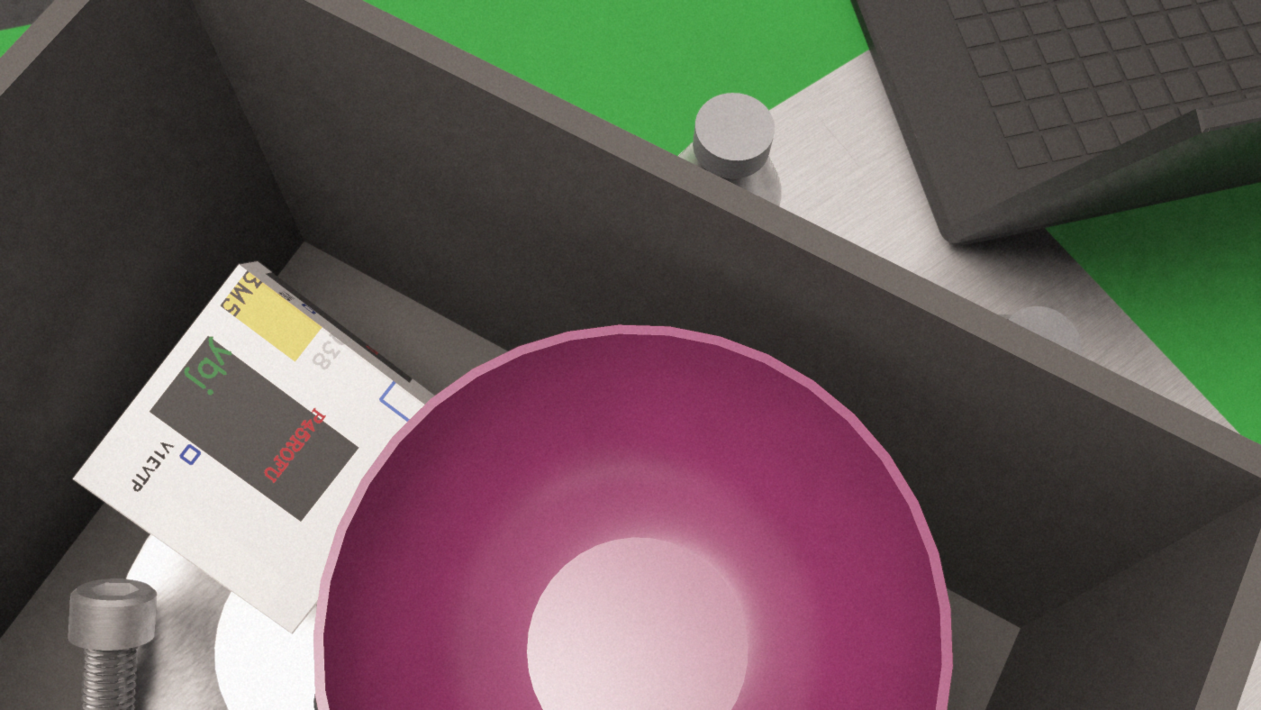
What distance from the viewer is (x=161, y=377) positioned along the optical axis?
453 mm

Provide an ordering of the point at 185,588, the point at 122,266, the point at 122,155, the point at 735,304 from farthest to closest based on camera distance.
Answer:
the point at 185,588, the point at 122,266, the point at 122,155, the point at 735,304

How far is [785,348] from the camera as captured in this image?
418mm

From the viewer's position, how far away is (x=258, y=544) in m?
0.464

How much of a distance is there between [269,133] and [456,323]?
0.423ft

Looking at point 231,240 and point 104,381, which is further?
point 231,240

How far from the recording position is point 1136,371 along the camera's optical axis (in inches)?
23.02

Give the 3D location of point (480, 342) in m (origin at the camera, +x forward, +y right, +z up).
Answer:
(0.578, -0.072, 0.006)

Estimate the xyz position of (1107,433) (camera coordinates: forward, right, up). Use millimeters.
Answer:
(355, 140, -23)

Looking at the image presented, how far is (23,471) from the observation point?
1.560 feet

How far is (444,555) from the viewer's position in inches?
15.71

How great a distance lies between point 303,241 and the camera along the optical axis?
0.596 m

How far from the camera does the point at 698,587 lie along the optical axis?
1.351 feet

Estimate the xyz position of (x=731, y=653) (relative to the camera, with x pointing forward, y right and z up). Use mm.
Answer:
(404, 34, -100)

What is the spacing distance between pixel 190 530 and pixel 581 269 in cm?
17.9

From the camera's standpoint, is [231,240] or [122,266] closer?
[122,266]

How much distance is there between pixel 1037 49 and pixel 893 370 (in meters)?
0.329

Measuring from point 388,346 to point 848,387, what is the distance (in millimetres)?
247

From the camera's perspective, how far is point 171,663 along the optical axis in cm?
50.6

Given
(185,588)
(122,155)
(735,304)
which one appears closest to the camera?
(735,304)

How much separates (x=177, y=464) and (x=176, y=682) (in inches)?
4.21

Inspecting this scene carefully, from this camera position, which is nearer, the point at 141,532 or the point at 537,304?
the point at 537,304

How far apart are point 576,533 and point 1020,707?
0.625 ft
